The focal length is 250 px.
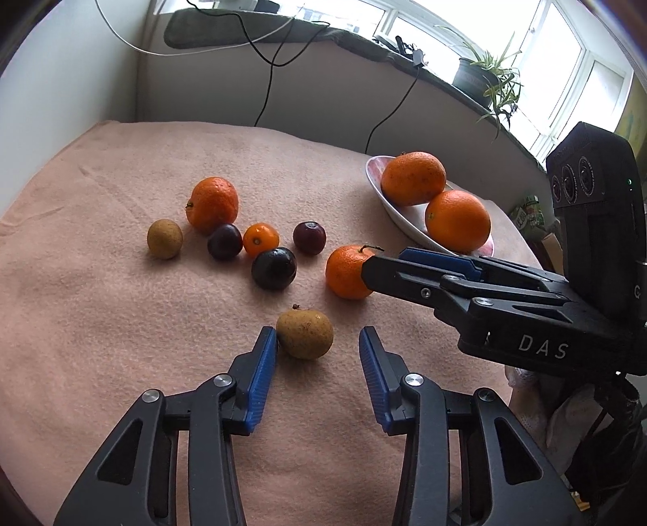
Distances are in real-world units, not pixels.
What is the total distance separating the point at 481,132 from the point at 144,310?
2.414 feet

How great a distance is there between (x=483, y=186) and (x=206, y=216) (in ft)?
2.582

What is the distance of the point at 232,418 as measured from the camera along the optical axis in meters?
0.063

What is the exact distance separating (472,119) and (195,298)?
671 mm

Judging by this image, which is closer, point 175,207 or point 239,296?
point 239,296

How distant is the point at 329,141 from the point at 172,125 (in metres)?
0.312

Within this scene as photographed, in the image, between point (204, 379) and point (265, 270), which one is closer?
point (204, 379)

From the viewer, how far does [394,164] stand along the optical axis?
23.1 centimetres

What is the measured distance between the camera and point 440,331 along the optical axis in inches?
6.66

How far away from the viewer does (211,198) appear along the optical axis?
0.478 ft

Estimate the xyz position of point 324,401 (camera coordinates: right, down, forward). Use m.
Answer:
(0.003, 0.068, 0.116)

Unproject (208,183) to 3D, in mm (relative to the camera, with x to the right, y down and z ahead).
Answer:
(-74, -57, 148)

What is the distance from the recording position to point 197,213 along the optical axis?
14.6 centimetres

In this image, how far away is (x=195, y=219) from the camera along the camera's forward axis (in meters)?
0.149

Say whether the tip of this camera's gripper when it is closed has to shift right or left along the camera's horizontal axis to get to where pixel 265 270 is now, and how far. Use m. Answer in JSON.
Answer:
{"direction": "left", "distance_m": 0.030}

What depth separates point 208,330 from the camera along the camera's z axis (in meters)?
0.121

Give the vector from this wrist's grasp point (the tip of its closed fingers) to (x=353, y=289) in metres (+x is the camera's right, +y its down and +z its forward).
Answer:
(0.021, -0.022, 0.020)

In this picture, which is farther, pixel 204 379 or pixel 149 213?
pixel 149 213

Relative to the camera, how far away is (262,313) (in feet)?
0.454

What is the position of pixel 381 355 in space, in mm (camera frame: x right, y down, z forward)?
(25, 34, 92)

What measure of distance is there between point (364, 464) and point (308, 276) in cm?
12.2

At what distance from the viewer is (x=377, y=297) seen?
0.566 feet

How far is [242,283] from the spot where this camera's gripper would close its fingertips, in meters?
0.055

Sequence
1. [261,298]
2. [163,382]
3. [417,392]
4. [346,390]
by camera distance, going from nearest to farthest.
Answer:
1. [417,392]
2. [163,382]
3. [346,390]
4. [261,298]

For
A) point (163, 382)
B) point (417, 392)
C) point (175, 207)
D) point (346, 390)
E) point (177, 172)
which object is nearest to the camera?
point (417, 392)

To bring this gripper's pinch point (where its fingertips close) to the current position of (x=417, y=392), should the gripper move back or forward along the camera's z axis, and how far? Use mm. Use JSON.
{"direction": "back", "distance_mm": 61}

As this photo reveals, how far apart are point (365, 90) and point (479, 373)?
487 mm
